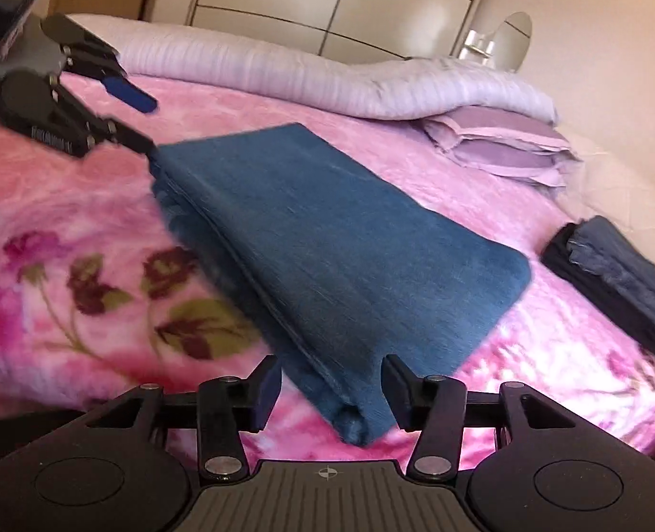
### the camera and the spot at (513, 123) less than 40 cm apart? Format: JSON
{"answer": false}

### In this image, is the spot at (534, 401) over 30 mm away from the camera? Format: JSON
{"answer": true}

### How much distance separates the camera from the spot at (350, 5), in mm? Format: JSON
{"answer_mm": 1791}

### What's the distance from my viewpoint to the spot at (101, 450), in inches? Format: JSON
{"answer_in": 2.1}

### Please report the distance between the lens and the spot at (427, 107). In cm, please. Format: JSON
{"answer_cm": 77.3}

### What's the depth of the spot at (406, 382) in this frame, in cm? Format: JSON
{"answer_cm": 9.9}

